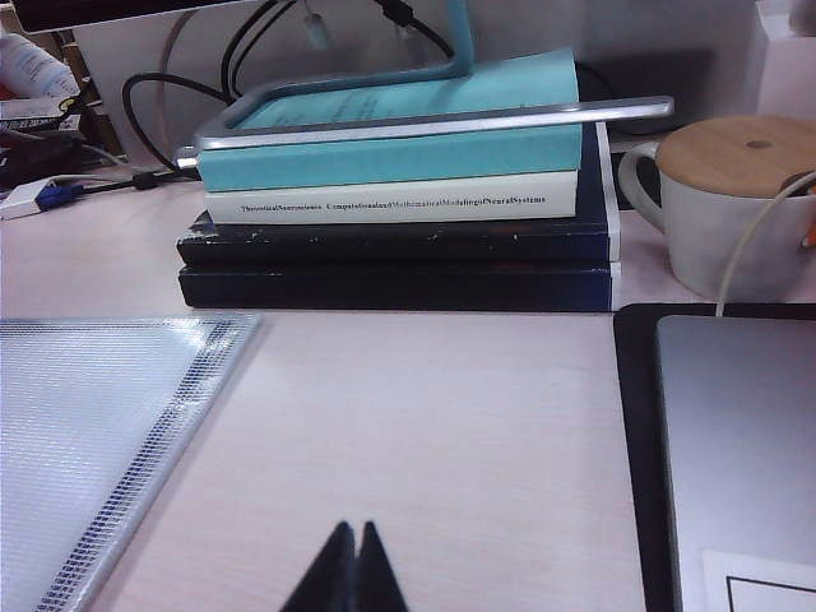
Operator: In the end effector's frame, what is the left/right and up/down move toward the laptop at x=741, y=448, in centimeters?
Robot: 13.4 to the right, 8.5 down
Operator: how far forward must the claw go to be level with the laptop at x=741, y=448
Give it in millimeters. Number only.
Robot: 105
